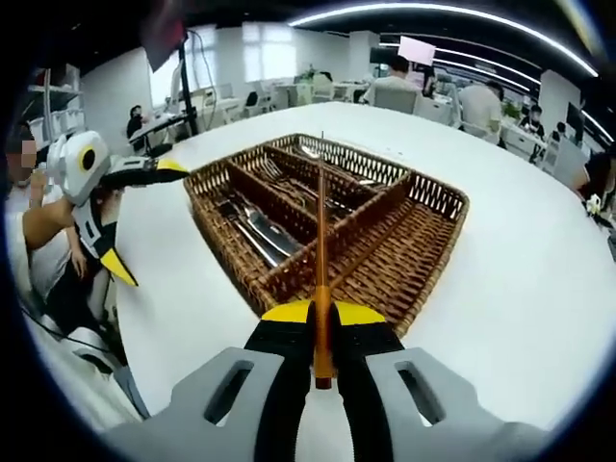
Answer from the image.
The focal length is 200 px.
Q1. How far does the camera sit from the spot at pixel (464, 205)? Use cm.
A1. about 21.7 centimetres

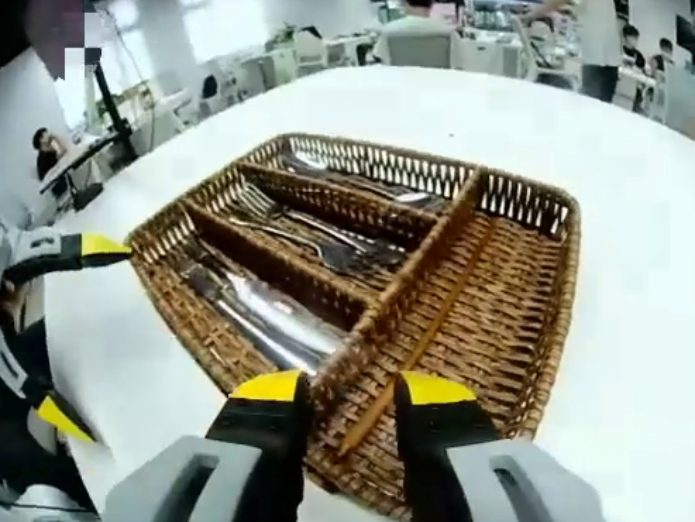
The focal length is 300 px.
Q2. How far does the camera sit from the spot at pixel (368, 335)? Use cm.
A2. about 16.3 centimetres

